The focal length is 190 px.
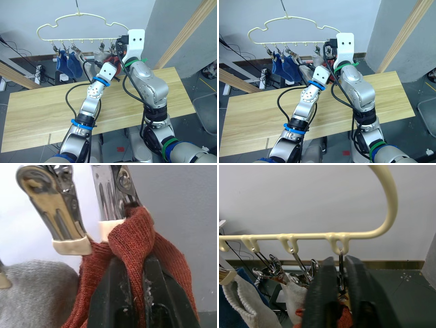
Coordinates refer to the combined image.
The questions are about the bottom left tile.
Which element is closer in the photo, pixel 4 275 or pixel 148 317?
pixel 148 317

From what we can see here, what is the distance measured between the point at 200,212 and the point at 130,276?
0.732 meters

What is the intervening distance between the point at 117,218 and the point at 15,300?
2.85 inches

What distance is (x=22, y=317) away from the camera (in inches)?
4.30

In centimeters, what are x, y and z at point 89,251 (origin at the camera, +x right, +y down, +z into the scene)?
(-1.0, 0.2, 10.1)

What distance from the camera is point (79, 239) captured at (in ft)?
0.334

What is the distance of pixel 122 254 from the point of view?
81 millimetres

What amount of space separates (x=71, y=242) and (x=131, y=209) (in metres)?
0.036

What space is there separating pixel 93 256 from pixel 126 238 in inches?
0.98

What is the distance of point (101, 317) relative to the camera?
63mm

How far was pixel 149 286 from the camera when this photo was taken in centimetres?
6.9

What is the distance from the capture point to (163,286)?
2.68 inches

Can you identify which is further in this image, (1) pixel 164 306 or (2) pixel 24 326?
(2) pixel 24 326

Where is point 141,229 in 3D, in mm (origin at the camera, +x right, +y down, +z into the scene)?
(15, -7, 86)

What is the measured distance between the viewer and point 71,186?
9.6cm

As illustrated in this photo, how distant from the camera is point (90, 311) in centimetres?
6.6
